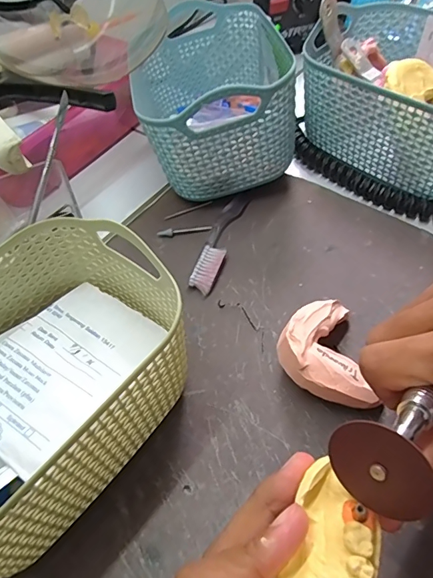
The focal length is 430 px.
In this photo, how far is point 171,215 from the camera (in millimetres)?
354

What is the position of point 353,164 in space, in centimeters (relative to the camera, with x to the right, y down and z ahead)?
(11.3, -10.3, 36.0)

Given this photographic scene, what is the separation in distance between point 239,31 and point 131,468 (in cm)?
37.4

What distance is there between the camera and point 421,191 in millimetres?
329

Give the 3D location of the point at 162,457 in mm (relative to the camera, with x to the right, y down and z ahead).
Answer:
(-31, 95, 242)

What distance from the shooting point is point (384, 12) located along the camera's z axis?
0.370 m

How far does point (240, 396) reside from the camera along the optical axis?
0.855ft

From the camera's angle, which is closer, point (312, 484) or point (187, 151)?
point (312, 484)

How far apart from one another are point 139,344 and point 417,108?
234 mm

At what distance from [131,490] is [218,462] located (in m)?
0.049

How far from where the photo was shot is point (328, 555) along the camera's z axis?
0.480ft

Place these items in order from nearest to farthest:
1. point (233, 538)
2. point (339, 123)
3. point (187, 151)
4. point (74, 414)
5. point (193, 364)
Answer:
point (233, 538) < point (74, 414) < point (193, 364) < point (187, 151) < point (339, 123)

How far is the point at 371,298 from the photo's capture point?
0.963 ft

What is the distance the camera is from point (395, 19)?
37.1 centimetres

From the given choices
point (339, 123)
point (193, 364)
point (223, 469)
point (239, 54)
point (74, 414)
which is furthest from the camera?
point (239, 54)

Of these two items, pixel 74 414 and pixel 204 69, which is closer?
pixel 74 414

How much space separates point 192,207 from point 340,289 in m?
0.137

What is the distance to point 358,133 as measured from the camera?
33.5 cm

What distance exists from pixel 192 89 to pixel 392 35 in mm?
185

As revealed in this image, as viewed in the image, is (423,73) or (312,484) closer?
(312,484)

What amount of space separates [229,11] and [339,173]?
178 mm

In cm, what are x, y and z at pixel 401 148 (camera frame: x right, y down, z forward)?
(13.3, -10.2, 31.6)

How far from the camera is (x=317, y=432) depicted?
24.5 centimetres
